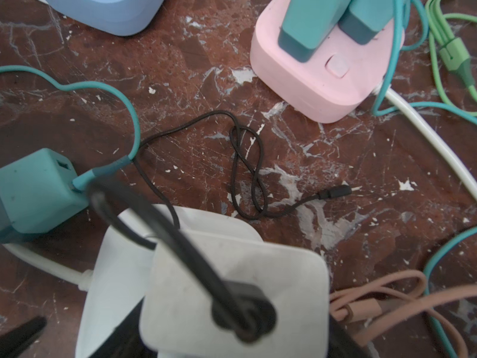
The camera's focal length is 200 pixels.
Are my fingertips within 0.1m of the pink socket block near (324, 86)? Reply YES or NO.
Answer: NO
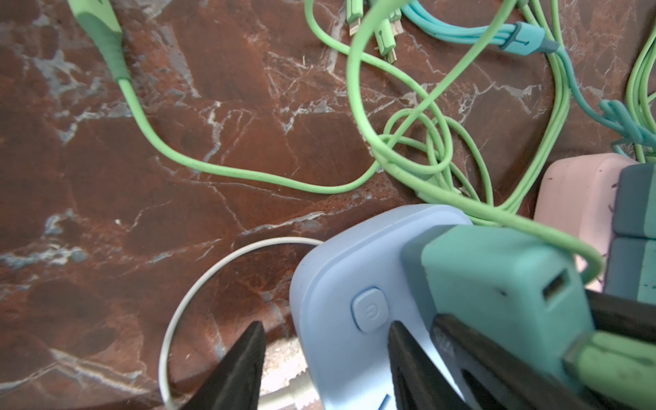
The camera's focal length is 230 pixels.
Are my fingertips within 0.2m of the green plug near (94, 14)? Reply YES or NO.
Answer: YES
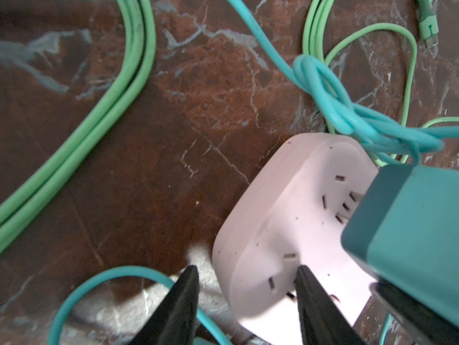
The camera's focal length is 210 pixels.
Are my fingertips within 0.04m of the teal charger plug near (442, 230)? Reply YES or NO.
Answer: NO
